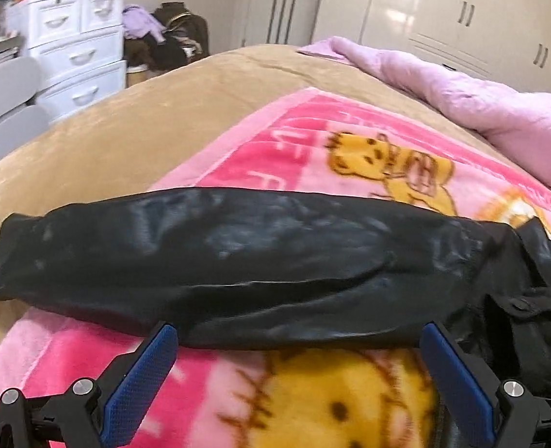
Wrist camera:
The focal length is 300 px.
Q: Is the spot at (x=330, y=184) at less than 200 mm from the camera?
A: No.
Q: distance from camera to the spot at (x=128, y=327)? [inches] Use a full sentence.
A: The range from the camera to the spot at (x=128, y=327) is 6.5 in.
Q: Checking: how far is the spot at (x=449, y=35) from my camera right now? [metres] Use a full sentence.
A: The spot at (x=449, y=35) lies at roughly 1.803 m from the camera.
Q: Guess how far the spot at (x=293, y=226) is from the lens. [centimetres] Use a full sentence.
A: The range from the camera to the spot at (x=293, y=226) is 24.4 cm.
